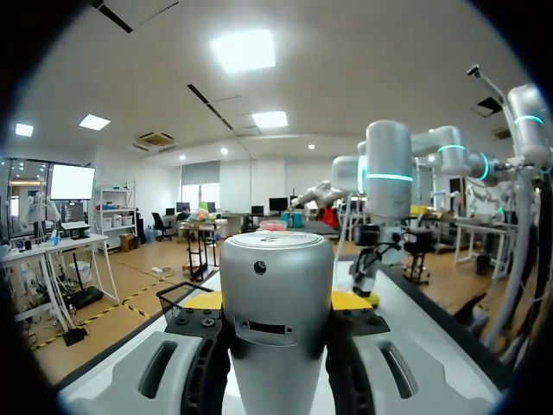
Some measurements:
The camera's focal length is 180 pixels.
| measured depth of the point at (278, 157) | 4.90 m |
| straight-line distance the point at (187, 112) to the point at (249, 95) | 1.15 m |
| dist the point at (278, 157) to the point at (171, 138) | 2.88 m |
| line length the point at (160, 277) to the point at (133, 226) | 2.62 m |
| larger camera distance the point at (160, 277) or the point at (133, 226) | The point at (133, 226) |
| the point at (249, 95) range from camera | 2.29 m |
